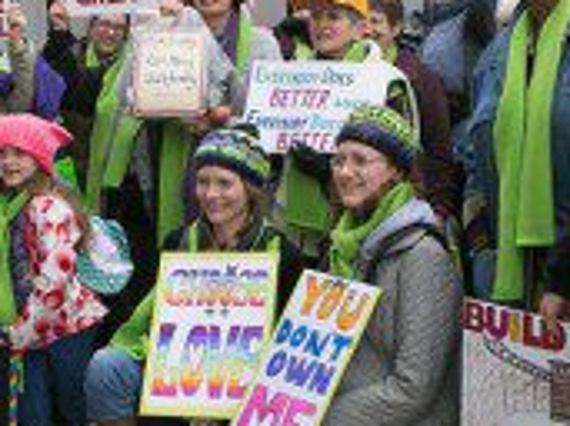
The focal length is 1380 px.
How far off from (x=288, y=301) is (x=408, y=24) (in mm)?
3258

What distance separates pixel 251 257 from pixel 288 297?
180 mm

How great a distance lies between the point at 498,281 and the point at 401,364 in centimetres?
38

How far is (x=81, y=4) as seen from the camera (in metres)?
6.85

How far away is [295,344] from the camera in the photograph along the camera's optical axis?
4.11m

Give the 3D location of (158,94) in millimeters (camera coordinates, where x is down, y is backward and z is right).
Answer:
(-448, -5190, -481)

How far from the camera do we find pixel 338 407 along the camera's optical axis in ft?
13.0

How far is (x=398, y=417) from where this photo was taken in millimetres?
3902

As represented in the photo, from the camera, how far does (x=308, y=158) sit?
493 centimetres

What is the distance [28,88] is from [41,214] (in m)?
1.78

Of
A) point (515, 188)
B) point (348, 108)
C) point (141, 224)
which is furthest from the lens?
point (141, 224)

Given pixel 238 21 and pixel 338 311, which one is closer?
pixel 338 311

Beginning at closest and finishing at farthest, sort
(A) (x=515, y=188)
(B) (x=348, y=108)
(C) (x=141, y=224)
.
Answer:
(A) (x=515, y=188)
(B) (x=348, y=108)
(C) (x=141, y=224)

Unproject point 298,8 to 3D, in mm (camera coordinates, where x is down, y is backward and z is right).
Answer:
(-874, -5886, 55)

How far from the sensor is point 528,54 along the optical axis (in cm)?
390

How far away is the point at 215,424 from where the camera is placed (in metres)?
4.35

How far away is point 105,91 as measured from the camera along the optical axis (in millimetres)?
5869

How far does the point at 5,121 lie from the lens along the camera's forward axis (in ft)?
16.5

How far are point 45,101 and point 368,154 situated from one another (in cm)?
286

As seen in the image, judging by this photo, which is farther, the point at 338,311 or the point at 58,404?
the point at 58,404

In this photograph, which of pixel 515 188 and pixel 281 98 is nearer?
pixel 515 188

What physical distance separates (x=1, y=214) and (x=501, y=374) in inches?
82.7

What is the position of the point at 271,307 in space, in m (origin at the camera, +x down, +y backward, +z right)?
(0.30, -4.31, -0.04)
